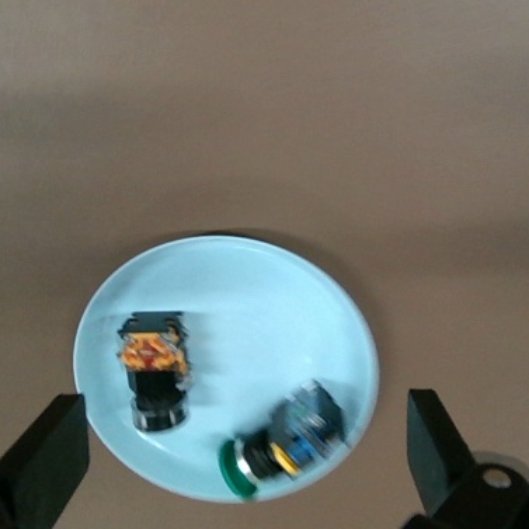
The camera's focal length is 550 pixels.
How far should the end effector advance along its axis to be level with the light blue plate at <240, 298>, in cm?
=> approx. 16.8 cm
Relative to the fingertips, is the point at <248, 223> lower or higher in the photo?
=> higher
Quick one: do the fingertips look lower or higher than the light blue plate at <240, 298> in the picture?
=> lower
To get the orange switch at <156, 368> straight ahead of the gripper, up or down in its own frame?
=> down
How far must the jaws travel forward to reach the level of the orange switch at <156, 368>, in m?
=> approx. 0.147 m
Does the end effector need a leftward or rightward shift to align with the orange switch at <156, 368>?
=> left
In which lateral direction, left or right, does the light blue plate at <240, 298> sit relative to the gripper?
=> left
